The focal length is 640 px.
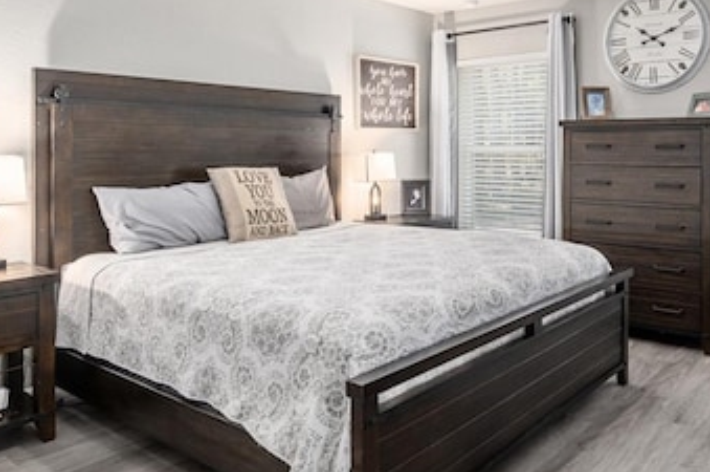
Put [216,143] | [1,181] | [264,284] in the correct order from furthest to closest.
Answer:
1. [216,143]
2. [1,181]
3. [264,284]

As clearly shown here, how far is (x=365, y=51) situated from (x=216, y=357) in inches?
132

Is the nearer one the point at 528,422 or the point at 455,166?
the point at 528,422

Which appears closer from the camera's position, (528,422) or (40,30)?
(528,422)

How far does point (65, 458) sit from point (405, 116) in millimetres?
3533

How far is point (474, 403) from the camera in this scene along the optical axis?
2.39 meters

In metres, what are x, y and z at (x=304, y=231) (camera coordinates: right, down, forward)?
(-0.30, -0.04, 4.21)

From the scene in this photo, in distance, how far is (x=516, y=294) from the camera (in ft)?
8.73

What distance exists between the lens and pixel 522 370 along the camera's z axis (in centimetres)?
264

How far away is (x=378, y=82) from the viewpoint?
520cm

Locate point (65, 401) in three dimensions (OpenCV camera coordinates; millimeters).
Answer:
(-1444, 818, 3661)

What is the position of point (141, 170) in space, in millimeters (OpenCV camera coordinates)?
(-1208, -396, 3897)

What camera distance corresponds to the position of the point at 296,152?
4645 mm

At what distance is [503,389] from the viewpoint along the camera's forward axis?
253 centimetres

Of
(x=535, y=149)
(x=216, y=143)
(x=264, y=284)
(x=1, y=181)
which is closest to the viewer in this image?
(x=264, y=284)

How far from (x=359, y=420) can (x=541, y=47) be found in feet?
12.9

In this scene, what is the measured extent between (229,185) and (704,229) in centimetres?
292

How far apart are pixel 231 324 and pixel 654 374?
8.26 feet

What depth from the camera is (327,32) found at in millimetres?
4798

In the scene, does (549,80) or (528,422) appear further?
(549,80)

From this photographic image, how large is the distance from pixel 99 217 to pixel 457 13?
3383 millimetres

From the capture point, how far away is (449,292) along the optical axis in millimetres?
2415

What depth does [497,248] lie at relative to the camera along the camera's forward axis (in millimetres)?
3221
